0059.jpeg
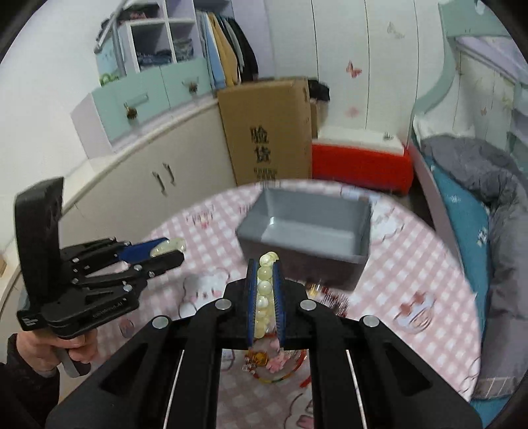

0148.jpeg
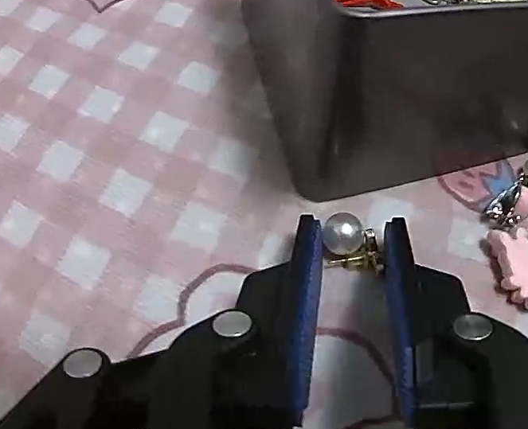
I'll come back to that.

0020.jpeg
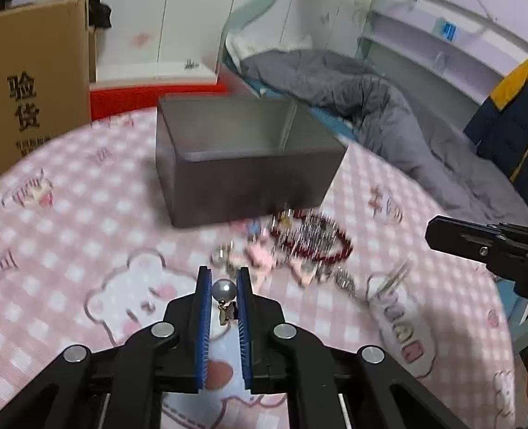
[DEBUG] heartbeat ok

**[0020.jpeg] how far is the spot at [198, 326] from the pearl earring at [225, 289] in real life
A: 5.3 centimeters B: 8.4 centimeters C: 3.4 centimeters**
C

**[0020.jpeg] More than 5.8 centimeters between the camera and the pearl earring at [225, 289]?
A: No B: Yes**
B

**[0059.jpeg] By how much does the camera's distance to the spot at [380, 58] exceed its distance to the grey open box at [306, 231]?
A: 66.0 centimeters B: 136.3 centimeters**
A

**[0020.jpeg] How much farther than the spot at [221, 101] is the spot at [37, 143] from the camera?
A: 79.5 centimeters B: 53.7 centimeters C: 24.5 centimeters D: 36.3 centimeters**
B

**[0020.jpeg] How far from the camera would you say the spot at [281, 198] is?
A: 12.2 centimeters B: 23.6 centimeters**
B

